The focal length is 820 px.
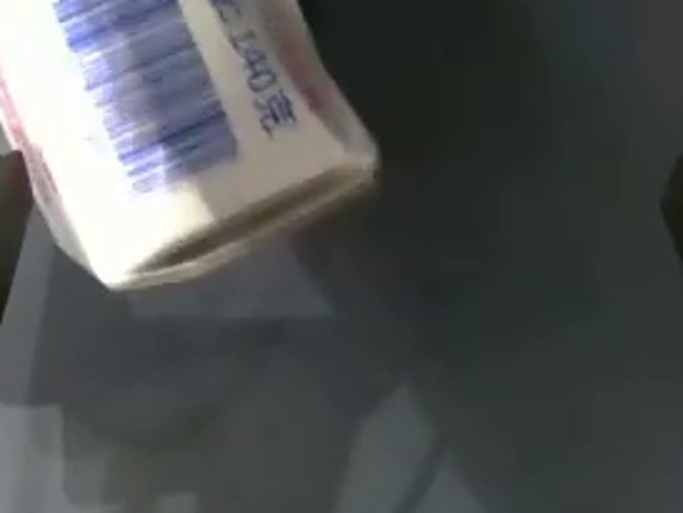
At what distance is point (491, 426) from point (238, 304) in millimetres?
71

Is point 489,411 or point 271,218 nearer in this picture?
point 271,218

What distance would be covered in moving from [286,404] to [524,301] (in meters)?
0.065

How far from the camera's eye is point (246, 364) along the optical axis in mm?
178

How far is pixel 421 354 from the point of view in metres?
0.196

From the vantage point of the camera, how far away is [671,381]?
9.00 inches

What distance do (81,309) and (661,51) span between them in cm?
16.2

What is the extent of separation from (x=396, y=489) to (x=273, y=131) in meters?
0.111

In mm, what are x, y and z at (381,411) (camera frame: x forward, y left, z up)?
(192, -8, -35)

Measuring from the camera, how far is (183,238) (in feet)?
0.351

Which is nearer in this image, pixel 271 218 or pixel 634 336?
pixel 271 218

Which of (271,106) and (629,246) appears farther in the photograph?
(629,246)

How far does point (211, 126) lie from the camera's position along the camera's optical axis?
10.7cm

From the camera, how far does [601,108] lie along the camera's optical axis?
0.709ft

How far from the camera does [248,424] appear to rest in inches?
7.03

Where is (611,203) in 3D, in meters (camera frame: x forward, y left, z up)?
(0.218, -0.068, 0.013)

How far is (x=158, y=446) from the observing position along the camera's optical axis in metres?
0.171

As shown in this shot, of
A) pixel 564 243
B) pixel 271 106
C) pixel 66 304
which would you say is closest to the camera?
pixel 271 106

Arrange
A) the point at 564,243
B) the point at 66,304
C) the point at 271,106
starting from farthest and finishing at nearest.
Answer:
the point at 564,243, the point at 66,304, the point at 271,106

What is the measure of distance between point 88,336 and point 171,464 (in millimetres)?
32

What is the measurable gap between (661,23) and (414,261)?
0.317ft

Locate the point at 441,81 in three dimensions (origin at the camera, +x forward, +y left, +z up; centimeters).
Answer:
(19.6, -2.3, 4.1)

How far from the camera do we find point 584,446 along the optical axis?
21.7 centimetres
